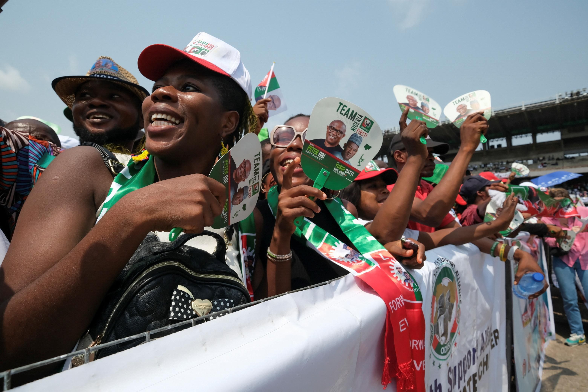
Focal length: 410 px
The distance between the lens and the red and white baseball cap near x=199, y=54 is 39 in.
